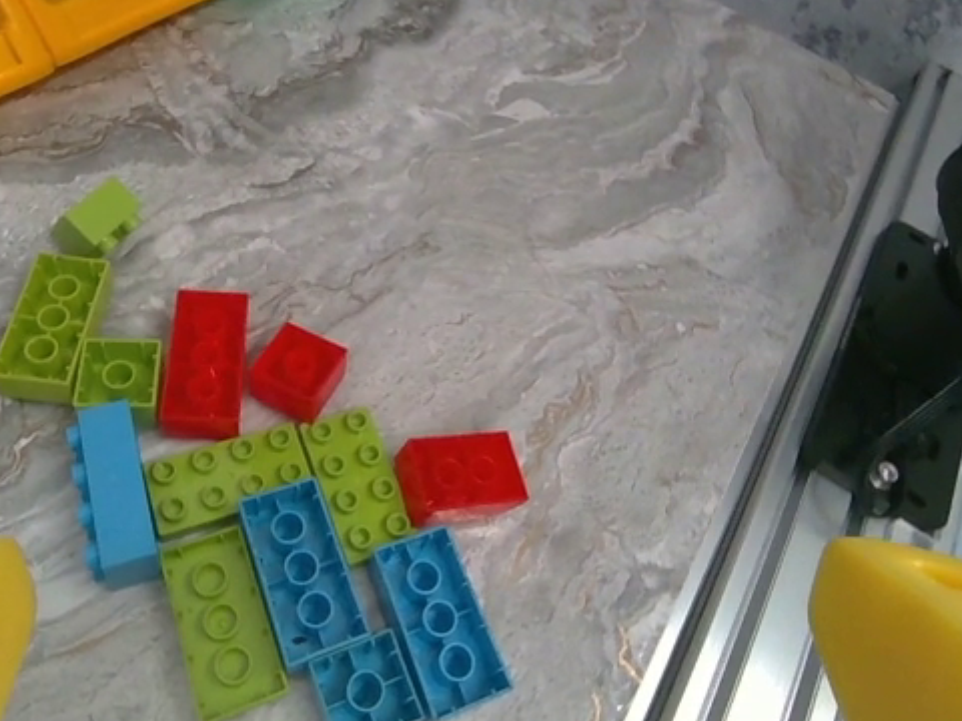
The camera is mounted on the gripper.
In 'from the camera, the green brick @ column 223, row 621 is on the ___ of the blue brick @ column 431, row 607', which option is incorrect, left or right?
right

In the camera image, which way does the gripper travel when it goes straight from the green brick @ column 223, row 621 over to the blue brick @ column 431, row 607: right or left?
right

